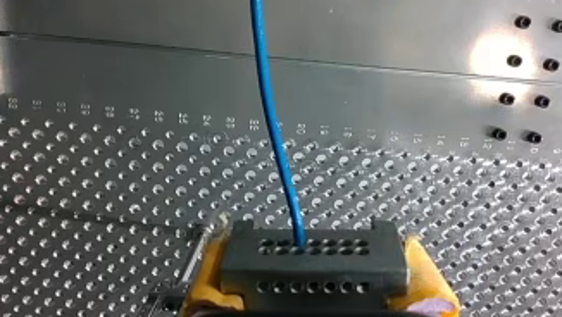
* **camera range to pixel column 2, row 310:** 50 centimeters.
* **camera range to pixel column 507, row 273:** 47 centimeters.
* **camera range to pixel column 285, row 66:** 43 centimeters.
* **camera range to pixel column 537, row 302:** 48 centimeters.
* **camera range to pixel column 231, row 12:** 42 centimeters.
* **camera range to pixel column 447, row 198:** 45 centimeters.
